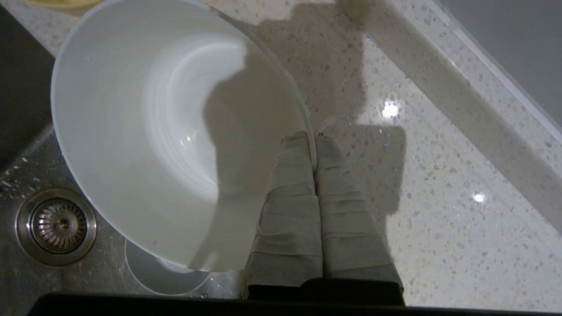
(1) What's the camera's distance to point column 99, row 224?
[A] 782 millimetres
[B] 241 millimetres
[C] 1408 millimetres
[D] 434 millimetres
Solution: [D] 434 millimetres
